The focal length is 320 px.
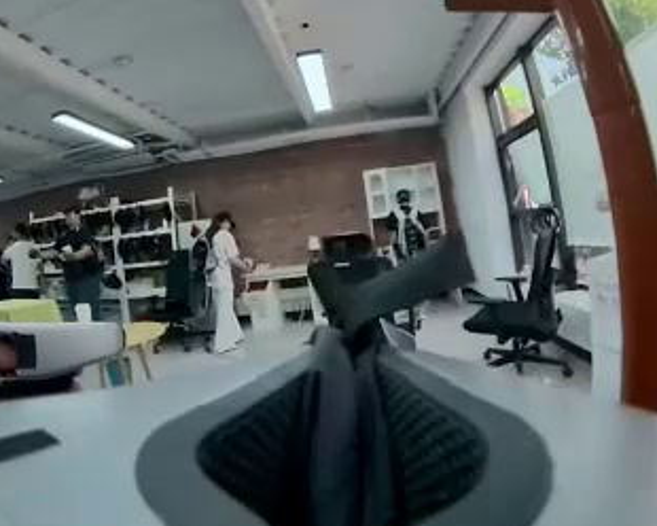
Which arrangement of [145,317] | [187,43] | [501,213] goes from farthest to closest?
[145,317] > [501,213] > [187,43]

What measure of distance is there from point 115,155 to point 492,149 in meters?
5.45

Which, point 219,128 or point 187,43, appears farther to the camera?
point 219,128

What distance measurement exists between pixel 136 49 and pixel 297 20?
1.49 meters

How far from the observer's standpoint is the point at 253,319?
4471mm

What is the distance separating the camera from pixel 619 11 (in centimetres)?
113.5

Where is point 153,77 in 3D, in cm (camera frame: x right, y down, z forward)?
(-187.2, -181.8, 274.6)

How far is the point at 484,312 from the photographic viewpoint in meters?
2.19

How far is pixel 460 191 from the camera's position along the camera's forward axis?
13.535 ft

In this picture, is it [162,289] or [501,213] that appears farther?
[162,289]

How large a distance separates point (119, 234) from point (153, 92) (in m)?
2.22

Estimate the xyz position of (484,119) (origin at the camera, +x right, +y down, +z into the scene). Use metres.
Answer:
(1.896, -1.678, 3.319)

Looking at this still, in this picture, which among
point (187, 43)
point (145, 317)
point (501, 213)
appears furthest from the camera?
point (145, 317)

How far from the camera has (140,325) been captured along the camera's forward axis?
210.2 centimetres

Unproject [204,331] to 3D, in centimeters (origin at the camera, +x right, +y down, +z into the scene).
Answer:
(-164.9, 95.3, 427.1)

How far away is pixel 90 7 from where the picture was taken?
1.57 metres

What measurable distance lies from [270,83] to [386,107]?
6.325ft

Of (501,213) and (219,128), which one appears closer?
(501,213)

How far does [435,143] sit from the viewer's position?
4385 mm

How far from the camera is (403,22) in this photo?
2.33 m

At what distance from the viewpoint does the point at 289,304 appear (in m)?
4.85

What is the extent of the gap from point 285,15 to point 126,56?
1536 mm

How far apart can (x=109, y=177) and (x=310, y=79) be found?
4227 mm
